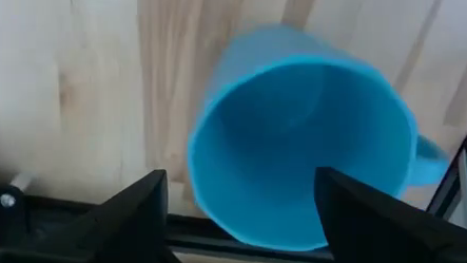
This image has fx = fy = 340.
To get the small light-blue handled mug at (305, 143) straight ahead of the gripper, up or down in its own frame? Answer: Shift down.
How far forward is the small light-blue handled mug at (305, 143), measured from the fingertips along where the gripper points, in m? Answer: Close to 0.093 m.
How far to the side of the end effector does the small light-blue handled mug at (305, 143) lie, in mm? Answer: Something like 48 mm right.
